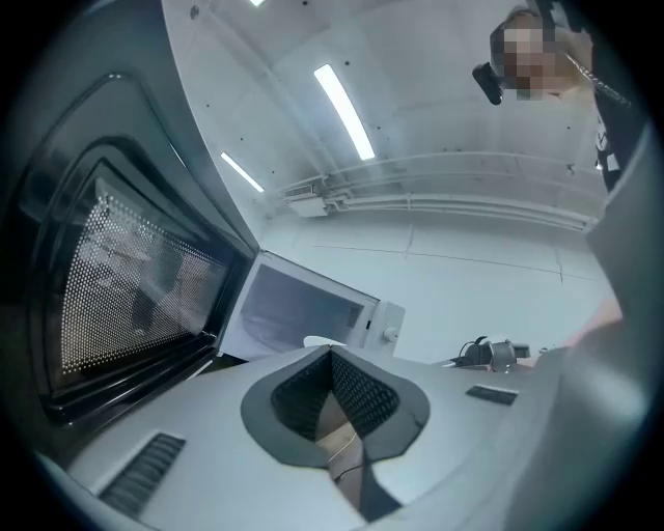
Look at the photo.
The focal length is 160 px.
Depth to the surface at (x=383, y=179), please. Answer in meters. Round it.
Answer:
Roughly 2.6 metres.
How much farther from the viewer is the surface at (x=323, y=213) than the surface at (x=212, y=289), in meters? Round it.
Answer:
Something like 3.4 metres.
How far is the surface at (x=316, y=176) from where the picture was taken, in meters? Round it.
Answer:
Around 2.8 metres.
Check: the surface at (x=360, y=137) nearer than 3 metres to camera?
Answer:
yes
Where along the depth axis is the surface at (x=273, y=190), counting from the camera, in meters? Round it.
Answer:
It's 3.8 metres away.
please estimate depth for the surface at (x=242, y=202)
Answer in meters. Round it.
Answer:
It's 4.1 metres away.
